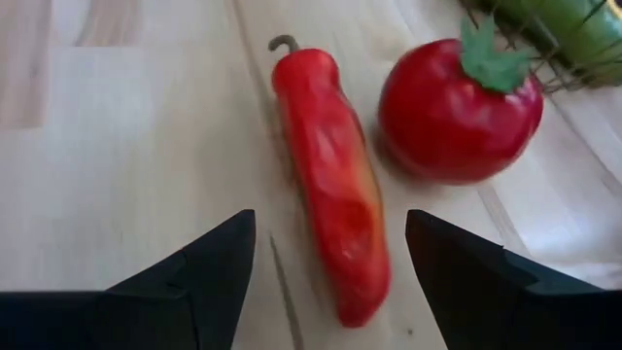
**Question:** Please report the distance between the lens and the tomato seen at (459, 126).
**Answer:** I'd say 124 millimeters.

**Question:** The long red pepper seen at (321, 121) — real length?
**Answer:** About 115 millimeters, I think.

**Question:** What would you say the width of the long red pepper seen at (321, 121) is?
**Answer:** It measures about 29 millimeters.

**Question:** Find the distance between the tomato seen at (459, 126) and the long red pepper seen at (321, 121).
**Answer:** 55 millimeters

